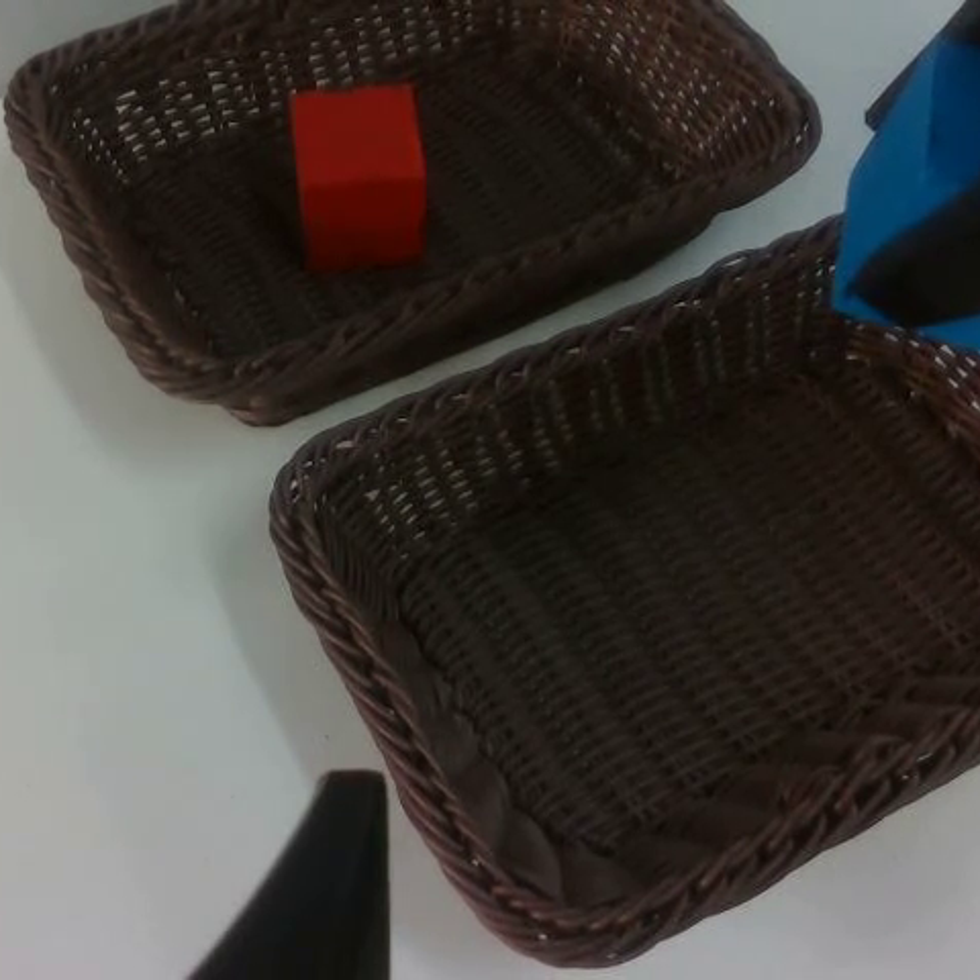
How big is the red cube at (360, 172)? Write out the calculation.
Physical size ~ 6.8 cm
Opposite edges: (353, 91), (370, 266)
Size in pixels = sqrt((370 - 353)**2 + (266 - 91)**2) = 176 px
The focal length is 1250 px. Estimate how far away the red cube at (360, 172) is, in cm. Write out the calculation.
Depth = focal length * physical size / size in pixels = 1250 * 6.8 / 176 = 48.3 cm
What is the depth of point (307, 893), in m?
0.09
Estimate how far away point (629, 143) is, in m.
0.56
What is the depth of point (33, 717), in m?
0.44
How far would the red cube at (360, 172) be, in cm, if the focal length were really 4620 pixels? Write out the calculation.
Depth = focal length * physical size / size in pixels = 4620 * 6.8 / 176 = 178.5 cm
